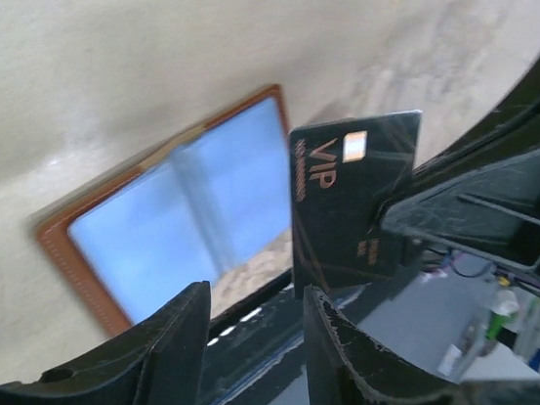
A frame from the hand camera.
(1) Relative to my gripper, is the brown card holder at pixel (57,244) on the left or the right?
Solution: left
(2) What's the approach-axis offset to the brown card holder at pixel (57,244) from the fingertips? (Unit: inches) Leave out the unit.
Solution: 1.6
